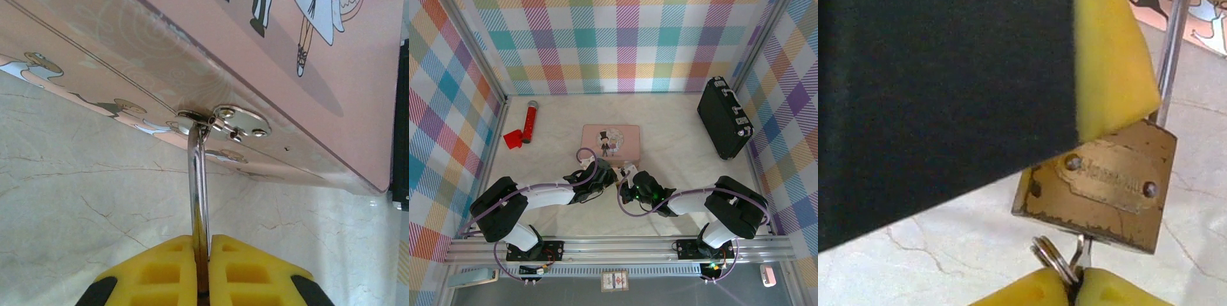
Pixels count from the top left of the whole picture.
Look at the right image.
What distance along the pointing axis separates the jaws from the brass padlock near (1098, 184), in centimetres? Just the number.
0.5
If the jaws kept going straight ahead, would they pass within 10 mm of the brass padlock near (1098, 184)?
No.
